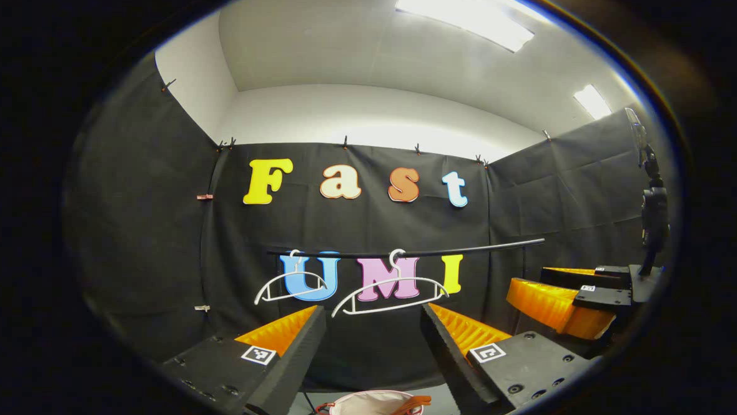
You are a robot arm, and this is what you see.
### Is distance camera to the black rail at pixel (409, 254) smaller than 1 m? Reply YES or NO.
YES.

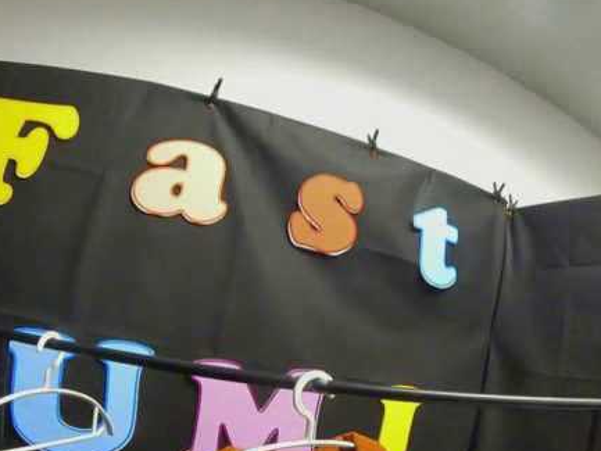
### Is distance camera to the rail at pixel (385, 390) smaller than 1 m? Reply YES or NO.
YES.

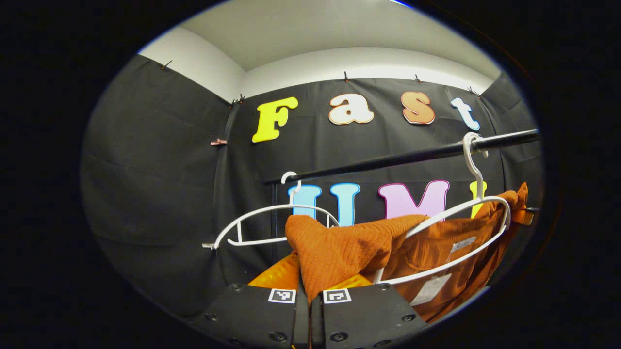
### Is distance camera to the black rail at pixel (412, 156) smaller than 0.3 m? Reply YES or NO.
YES.

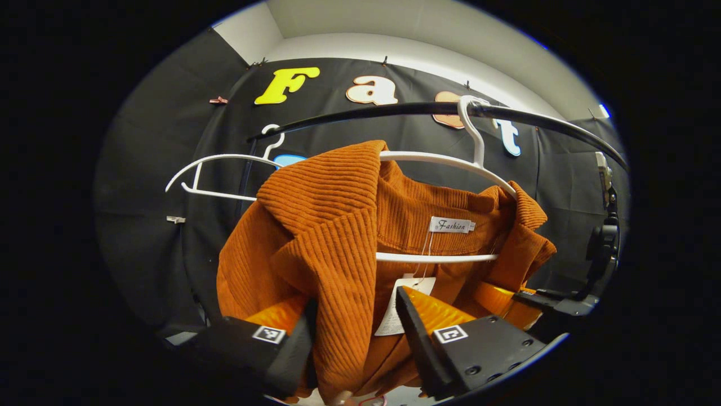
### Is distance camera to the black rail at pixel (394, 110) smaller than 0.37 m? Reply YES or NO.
YES.

